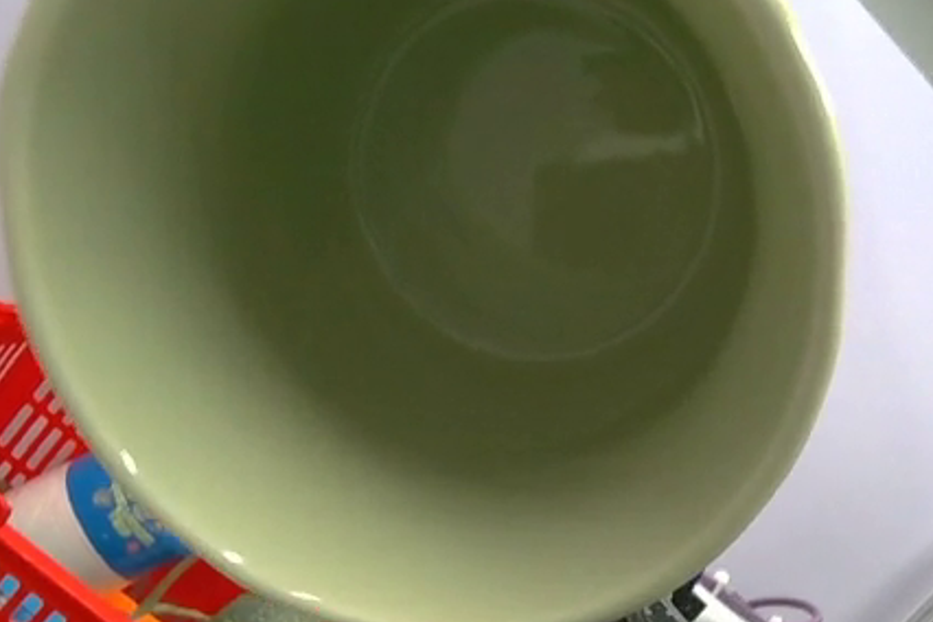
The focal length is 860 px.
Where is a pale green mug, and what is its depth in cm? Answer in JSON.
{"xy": [425, 217], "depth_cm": 16.1}
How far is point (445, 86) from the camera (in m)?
0.15
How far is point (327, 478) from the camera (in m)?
0.12
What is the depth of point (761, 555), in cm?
85.1
